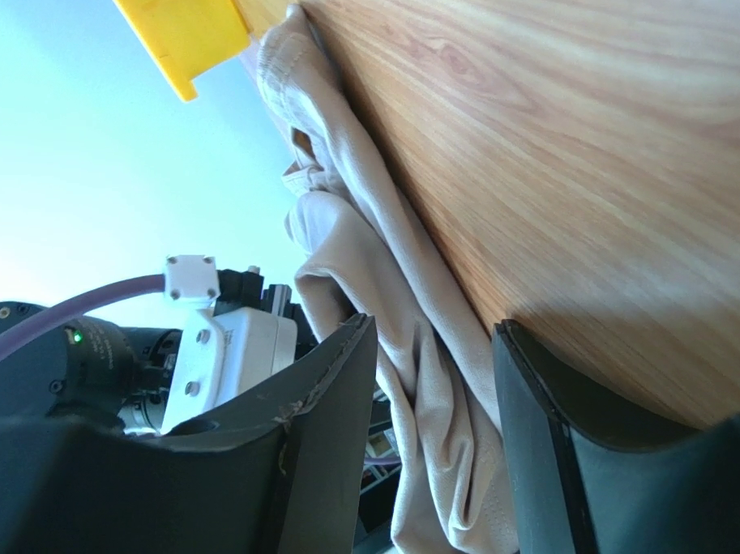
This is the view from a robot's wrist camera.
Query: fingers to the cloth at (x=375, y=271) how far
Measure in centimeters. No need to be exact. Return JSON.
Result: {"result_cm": 3}
